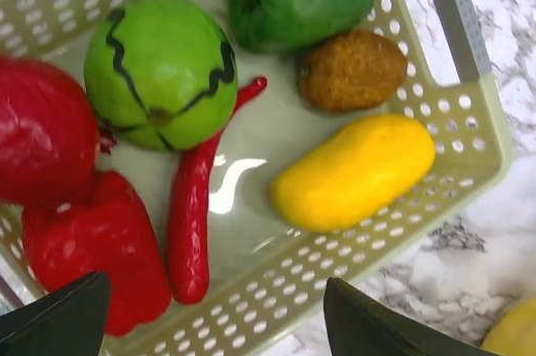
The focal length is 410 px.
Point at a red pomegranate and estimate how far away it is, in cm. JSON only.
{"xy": [15, 130], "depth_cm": 17.8}
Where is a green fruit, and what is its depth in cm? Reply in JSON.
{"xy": [160, 71], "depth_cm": 18.7}
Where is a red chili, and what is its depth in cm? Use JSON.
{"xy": [190, 193], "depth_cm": 25.2}
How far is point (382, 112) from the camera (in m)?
0.299
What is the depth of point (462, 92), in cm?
24.6
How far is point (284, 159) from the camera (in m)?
0.294
